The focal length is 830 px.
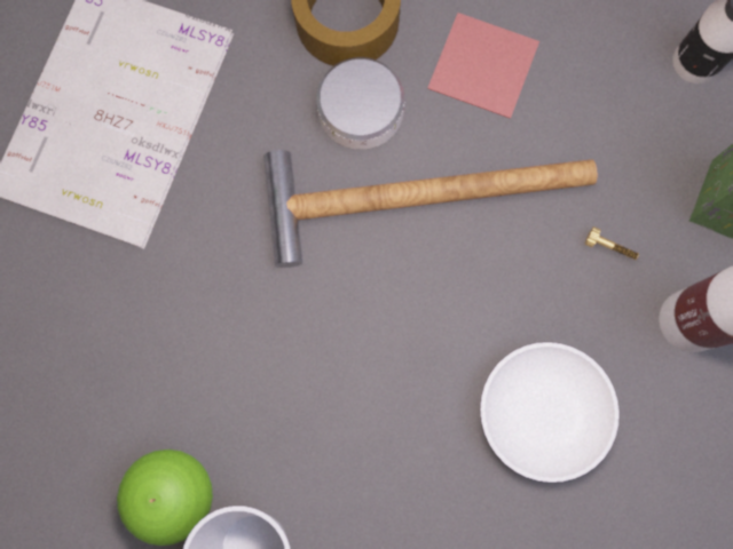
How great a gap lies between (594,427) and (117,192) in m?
0.503

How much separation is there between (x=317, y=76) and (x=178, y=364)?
0.317 m

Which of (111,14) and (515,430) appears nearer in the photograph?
(515,430)

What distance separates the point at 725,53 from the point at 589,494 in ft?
1.396

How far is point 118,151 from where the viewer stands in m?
0.816

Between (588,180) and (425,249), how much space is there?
169mm

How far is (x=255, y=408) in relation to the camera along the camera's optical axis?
77.7 cm

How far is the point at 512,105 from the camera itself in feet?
2.720

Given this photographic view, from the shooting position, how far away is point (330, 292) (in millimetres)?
797

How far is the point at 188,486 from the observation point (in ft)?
2.296

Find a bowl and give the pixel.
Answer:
(550,412)

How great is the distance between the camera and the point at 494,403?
763 mm

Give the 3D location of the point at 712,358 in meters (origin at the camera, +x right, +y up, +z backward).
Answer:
(0.326, -0.079, -0.783)

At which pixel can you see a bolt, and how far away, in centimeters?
(608, 244), 79.1 centimeters

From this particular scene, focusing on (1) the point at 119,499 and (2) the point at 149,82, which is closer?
(1) the point at 119,499

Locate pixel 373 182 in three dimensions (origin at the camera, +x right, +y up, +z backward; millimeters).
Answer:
(7, 91, -818)

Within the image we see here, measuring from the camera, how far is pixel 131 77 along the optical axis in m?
0.830

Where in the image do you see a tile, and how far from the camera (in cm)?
(483, 65), 83.7 cm

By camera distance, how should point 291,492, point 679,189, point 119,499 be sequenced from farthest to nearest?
1. point 679,189
2. point 291,492
3. point 119,499

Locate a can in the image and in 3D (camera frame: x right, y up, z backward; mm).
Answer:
(360,103), at (-6, 164, -796)

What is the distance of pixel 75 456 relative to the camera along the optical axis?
0.770m
